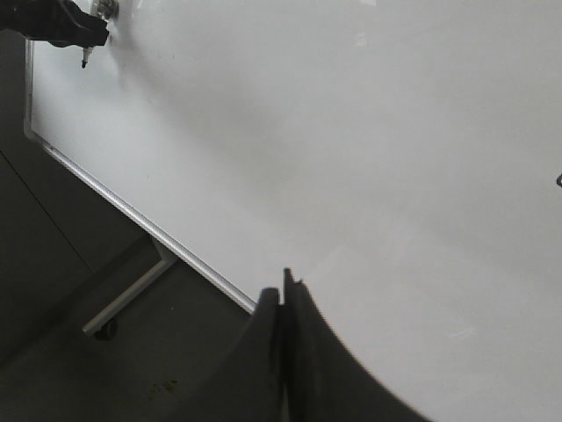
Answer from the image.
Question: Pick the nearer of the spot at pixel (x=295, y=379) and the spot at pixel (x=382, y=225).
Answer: That's the spot at pixel (x=295, y=379).

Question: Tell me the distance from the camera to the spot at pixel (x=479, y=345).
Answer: Looks like 35 cm.

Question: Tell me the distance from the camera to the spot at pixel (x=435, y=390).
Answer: The camera is 38 cm from the spot at pixel (x=435, y=390).

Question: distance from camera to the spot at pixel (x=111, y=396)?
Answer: Its depth is about 118 cm.

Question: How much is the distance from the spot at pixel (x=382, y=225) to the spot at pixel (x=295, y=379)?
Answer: It's about 31 cm.

